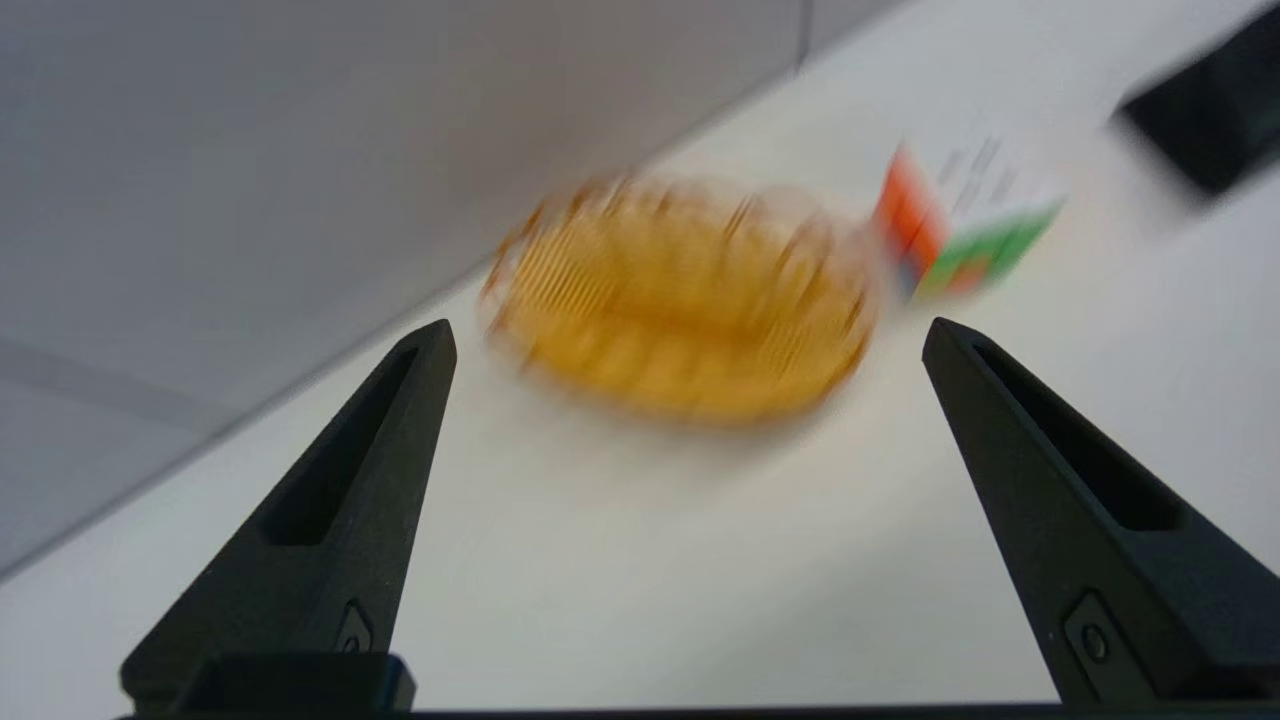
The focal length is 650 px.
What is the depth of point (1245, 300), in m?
0.315
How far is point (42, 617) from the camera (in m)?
0.360
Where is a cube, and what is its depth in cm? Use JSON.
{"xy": [971, 201], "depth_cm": 29.8}
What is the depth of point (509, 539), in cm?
33.4
